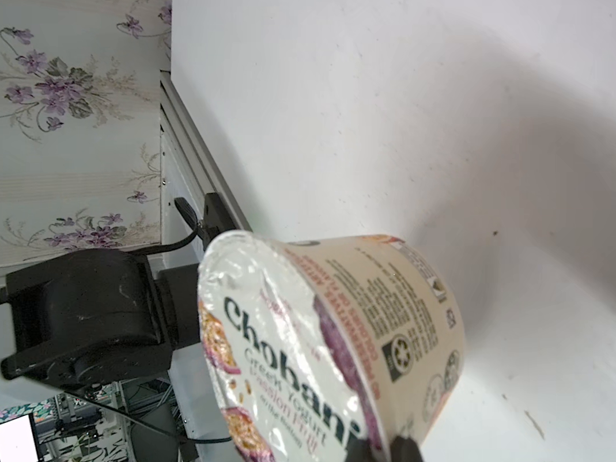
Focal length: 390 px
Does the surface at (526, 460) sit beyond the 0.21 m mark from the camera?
no
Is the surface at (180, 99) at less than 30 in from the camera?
yes
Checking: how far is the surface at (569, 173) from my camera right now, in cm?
10.4 cm
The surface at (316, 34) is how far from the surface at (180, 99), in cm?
30.5 cm
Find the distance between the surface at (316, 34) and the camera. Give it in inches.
8.2 in
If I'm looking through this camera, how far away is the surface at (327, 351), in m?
0.089 m
